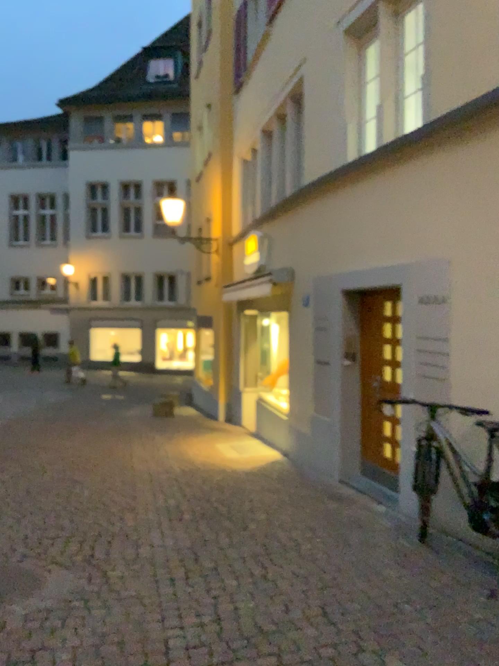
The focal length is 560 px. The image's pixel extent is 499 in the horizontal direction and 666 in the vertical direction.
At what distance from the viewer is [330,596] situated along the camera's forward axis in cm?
326

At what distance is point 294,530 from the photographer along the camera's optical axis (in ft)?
14.5

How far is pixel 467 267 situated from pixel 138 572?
10.3 feet

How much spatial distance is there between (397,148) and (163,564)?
3.90 m

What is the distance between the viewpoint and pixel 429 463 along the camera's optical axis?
409cm

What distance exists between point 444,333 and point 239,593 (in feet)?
8.17

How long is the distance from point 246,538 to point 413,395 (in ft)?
5.98

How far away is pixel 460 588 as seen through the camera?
10.9ft

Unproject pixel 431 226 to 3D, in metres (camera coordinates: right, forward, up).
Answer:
(1.49, 4.53, 0.81)

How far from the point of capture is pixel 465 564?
145 inches

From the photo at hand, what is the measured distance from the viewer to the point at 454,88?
14.0 feet

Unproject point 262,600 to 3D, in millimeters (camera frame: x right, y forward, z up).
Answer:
(81, 3213, -1583)

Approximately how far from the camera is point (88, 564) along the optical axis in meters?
3.70

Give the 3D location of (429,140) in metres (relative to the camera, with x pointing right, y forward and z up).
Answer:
(1.48, 4.59, 1.52)

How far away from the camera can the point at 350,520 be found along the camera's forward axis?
4664 millimetres

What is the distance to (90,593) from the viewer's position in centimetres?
328
